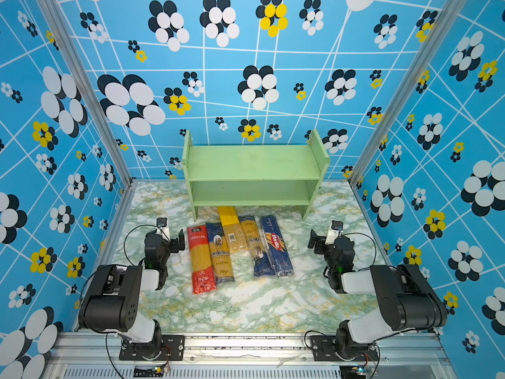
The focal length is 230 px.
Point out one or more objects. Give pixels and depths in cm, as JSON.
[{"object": "green wooden shelf", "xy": [268, 176], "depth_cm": 85.9}]
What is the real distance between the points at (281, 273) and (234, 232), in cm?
24.5
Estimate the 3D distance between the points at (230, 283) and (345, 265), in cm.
40.3
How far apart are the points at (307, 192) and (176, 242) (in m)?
0.58
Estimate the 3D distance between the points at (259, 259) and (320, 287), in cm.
24.3
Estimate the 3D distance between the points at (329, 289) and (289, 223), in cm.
31.1
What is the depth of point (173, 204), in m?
1.13
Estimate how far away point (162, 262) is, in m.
0.76
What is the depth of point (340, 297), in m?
0.85
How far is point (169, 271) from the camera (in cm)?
92.2
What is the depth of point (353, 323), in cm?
63.6
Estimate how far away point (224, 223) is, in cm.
102.9
